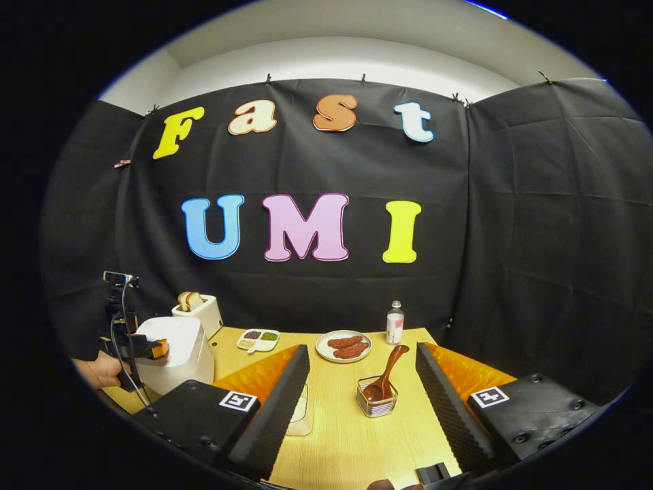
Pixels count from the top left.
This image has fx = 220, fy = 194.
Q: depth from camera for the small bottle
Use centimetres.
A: 66.4 centimetres.
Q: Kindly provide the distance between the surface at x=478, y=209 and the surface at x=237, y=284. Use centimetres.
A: 117.9 centimetres.
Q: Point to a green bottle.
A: No green bottle in view.
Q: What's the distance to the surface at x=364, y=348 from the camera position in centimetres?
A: 66.2 centimetres.
